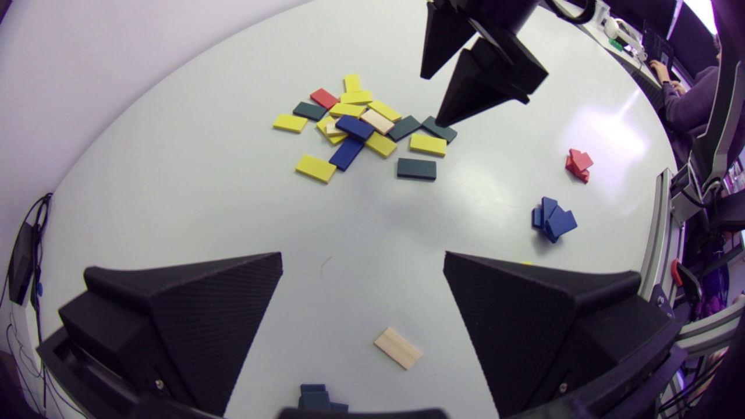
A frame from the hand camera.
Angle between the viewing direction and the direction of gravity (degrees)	25 degrees
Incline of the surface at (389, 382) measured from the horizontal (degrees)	0 degrees
